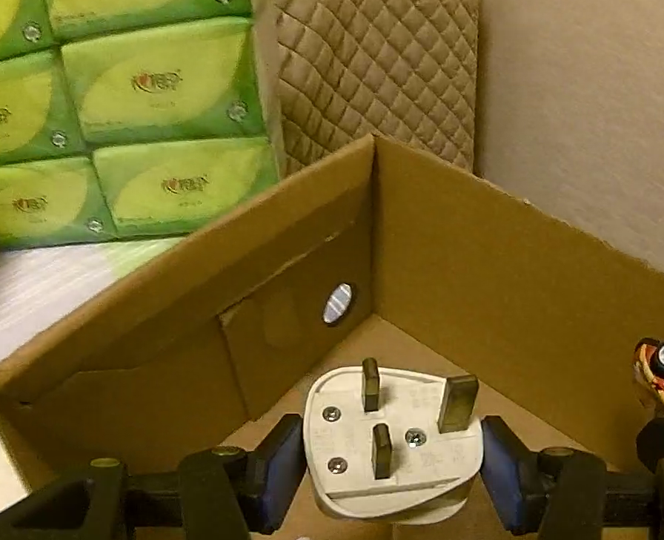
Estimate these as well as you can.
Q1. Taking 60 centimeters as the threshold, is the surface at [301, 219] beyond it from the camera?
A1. nope

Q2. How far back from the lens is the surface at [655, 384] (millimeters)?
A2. 151 millimeters

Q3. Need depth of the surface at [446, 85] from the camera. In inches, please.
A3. 27.1 inches

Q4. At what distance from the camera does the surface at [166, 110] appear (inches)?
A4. 13.4 inches

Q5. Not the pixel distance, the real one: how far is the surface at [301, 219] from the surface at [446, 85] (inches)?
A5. 20.4 inches

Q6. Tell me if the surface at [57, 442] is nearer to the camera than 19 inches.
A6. yep

